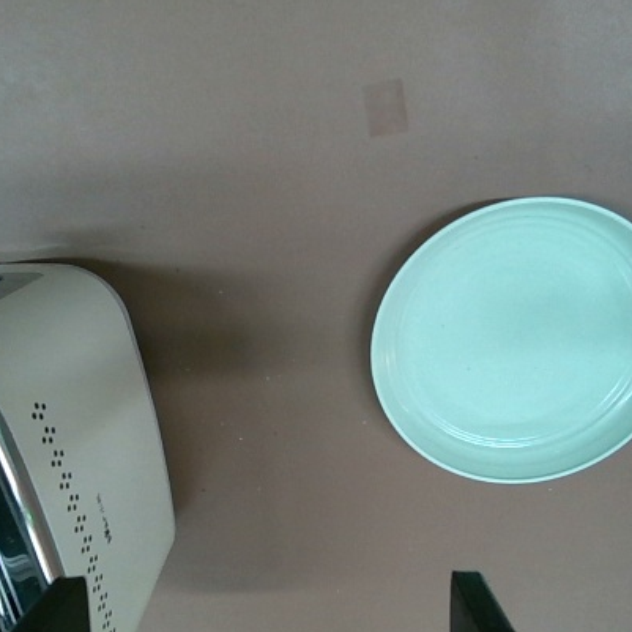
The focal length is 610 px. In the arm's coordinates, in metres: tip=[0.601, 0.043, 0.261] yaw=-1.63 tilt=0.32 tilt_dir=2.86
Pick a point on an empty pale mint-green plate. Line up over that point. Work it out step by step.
Empty pale mint-green plate: pixel (527, 338)
Where the gripper would land: (324, 293)
Offset right in the picture: about 0.136 m
Offset up in the picture: about -0.028 m
Picture right, in the arm's axes = (cos(yaw), sin(yaw)) = (cos(-1.63), sin(-1.63)) = (-0.059, -0.998)
Picture up, in the arm's axes = (-sin(yaw), cos(yaw)) = (0.998, -0.059)
Move = offset right * picture right + offset up * picture up = 0.136 * (-0.059, -0.998) + (-0.028) * (0.998, -0.059) = (-0.036, -0.134) m
Target = tip + move = (0.601, 0.043) + (-0.036, -0.134) = (0.565, -0.091) m
Length of the move = sqrt((-0.036)^2 + (-0.134)^2) = 0.139 m
Lined up to begin with (within 0.02 m)? 0.139 >= 0.02, so no
